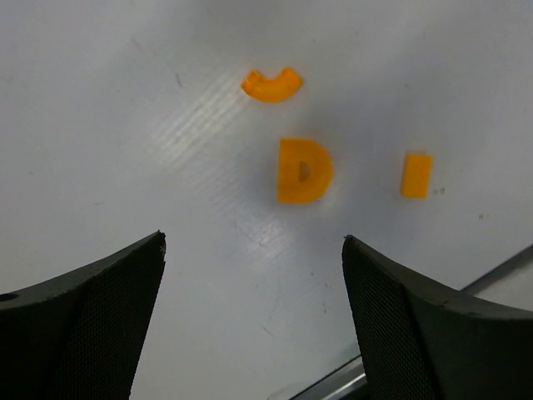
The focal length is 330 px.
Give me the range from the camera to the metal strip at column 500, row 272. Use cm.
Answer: Estimated at 26.2 cm.
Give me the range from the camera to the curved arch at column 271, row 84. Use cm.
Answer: Estimated at 22.6 cm.
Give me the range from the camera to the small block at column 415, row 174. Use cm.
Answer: Estimated at 23.7 cm.
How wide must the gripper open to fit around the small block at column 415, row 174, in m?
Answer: 0.019 m
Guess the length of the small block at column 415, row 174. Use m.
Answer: Around 0.033 m, longest side.
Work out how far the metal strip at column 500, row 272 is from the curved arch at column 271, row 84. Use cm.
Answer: About 23.5 cm, straight-line.
